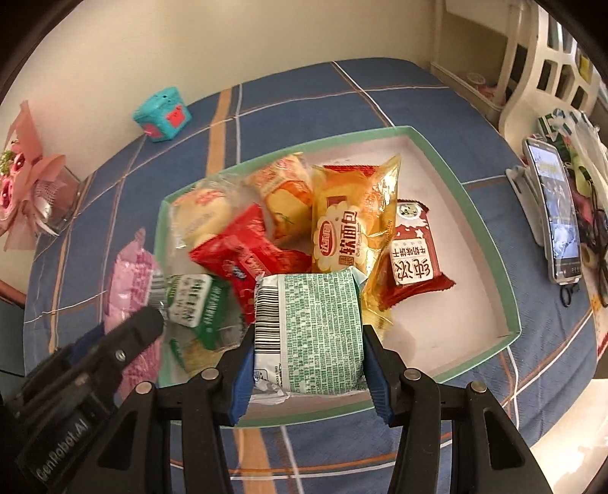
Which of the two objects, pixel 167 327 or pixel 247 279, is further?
pixel 167 327

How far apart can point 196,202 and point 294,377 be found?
155 mm

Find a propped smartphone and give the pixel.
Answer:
[556,212]

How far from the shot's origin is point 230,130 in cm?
28.8

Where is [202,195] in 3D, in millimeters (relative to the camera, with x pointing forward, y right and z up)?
(174, -87, 60)

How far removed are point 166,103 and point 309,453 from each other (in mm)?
510

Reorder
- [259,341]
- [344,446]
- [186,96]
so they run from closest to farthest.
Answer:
[259,341]
[344,446]
[186,96]

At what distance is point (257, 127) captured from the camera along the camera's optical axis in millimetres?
281

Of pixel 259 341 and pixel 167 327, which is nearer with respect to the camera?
pixel 259 341

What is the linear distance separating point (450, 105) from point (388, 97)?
0.11 meters

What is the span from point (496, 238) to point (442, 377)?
15.3 centimetres

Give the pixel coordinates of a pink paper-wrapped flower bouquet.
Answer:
(26, 190)

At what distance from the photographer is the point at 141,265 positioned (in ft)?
0.33

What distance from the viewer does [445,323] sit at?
160mm

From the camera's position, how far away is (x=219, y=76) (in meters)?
0.34

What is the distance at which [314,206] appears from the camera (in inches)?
5.85

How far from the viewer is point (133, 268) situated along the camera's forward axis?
3.80 inches

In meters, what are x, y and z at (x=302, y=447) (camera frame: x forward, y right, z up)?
(0.143, -0.004, -0.141)

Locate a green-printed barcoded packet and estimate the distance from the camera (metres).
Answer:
(309, 330), 0.103 metres

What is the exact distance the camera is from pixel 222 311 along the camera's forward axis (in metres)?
0.17
